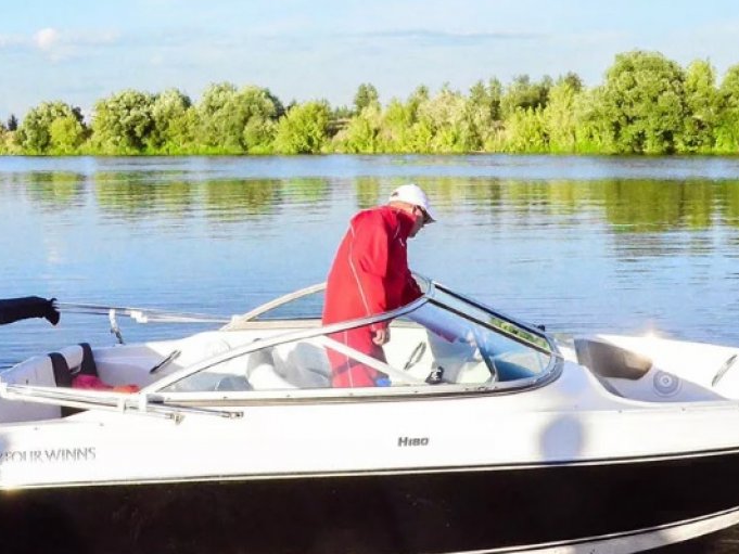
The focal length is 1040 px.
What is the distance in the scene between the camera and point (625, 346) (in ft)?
22.8

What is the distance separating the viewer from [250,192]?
37.3 metres

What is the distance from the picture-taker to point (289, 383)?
5717 millimetres

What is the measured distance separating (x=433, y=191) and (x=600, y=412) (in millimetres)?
32575

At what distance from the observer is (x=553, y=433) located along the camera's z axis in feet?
17.9

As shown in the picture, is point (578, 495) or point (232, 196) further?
point (232, 196)

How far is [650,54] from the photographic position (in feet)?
235

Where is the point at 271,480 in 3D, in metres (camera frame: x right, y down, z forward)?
(-0.50, 1.04, 5.35)

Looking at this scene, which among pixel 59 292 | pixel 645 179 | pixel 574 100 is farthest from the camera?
pixel 574 100

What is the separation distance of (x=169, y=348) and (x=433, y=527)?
250 centimetres

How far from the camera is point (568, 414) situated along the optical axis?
18.2 feet

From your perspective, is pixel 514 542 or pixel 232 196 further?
pixel 232 196

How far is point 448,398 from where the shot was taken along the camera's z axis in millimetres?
5540

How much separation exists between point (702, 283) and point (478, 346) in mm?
10361

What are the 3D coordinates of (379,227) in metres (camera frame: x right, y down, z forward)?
(0.06, -0.29, 6.05)

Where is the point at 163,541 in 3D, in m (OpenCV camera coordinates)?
(-1.09, 1.40, 5.54)

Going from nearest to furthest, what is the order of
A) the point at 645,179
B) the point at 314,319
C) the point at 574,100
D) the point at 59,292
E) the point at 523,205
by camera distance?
1. the point at 314,319
2. the point at 59,292
3. the point at 523,205
4. the point at 645,179
5. the point at 574,100

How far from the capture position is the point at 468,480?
17.7 feet

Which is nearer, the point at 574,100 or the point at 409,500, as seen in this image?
the point at 409,500

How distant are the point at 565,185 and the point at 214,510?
35.2 metres

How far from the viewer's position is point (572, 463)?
5.47 meters

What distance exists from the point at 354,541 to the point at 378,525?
0.17 metres

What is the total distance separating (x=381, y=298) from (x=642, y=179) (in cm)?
3840
